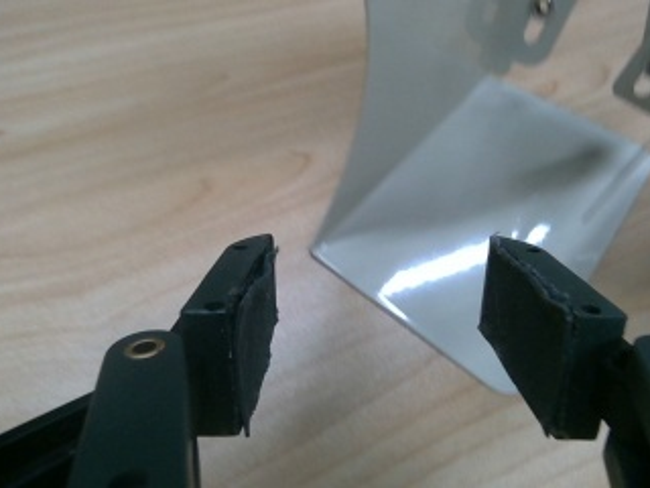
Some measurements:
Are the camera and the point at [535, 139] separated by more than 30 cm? no
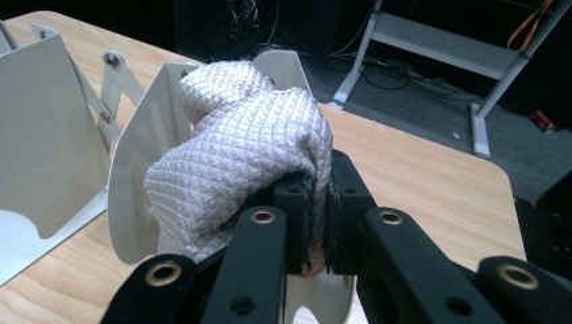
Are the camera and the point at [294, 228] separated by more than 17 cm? no
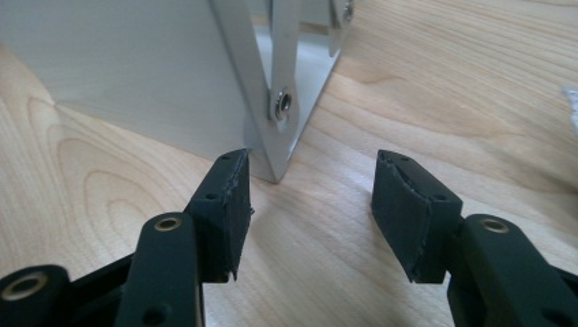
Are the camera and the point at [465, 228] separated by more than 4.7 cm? yes
